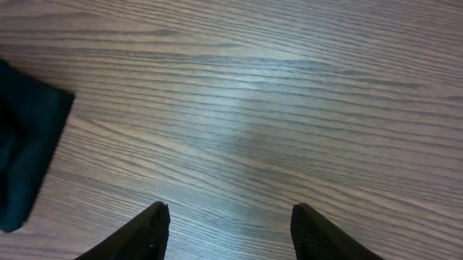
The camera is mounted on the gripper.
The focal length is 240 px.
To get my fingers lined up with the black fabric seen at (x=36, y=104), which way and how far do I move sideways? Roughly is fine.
left by 9in
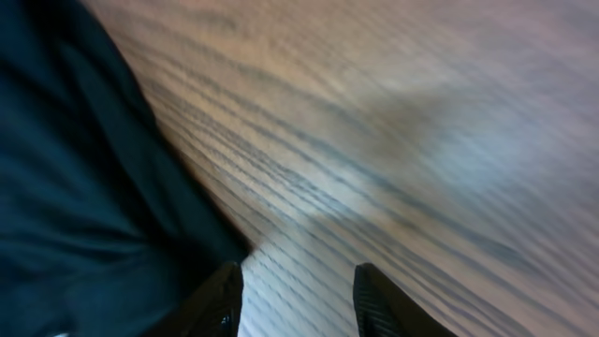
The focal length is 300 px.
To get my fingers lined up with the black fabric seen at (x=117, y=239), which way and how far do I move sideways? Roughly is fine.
left by 4in
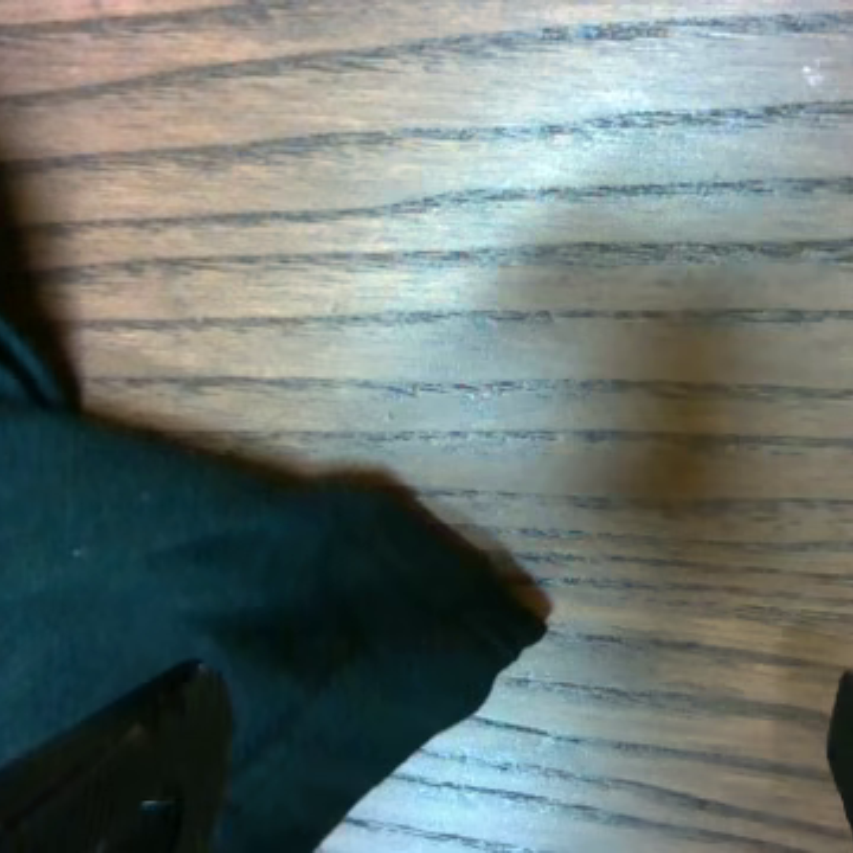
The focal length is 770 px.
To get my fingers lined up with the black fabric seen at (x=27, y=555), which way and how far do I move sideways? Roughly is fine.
left by 3in
